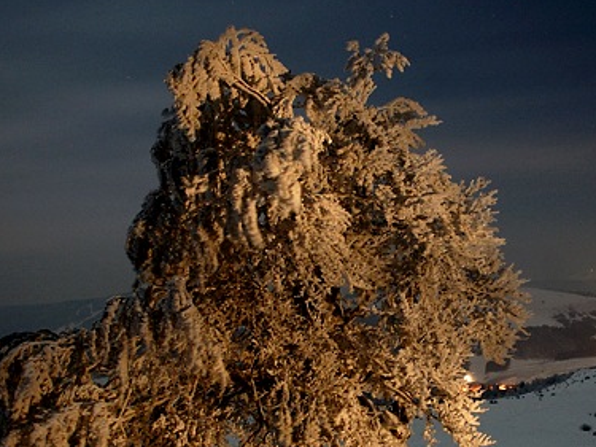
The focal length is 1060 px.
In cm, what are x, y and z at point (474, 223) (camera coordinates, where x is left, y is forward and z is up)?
(-167, 999, 0)

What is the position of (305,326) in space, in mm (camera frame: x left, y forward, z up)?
(-74, 9903, -962)

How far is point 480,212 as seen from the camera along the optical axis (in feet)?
32.7

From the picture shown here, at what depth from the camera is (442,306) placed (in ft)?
32.2

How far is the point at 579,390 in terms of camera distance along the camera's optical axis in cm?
2578

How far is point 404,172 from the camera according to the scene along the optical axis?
976cm

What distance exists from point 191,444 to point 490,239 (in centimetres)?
338

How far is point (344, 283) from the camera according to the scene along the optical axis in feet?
32.9

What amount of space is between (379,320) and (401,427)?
1202 mm

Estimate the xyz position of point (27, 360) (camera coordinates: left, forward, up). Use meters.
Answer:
(2.40, 9.77, -1.23)

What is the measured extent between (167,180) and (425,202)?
2.31 metres

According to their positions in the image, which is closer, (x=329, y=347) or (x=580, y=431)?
(x=329, y=347)

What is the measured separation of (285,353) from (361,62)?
2.82 m

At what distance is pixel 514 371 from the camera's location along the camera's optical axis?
30.2 m

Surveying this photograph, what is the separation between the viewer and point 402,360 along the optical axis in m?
9.67

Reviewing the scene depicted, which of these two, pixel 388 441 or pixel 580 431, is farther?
pixel 580 431

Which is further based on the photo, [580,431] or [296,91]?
[580,431]

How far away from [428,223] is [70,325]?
11.8 ft

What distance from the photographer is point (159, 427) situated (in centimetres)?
1019

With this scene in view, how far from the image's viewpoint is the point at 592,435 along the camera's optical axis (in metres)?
21.7

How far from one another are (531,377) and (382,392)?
66.6 ft
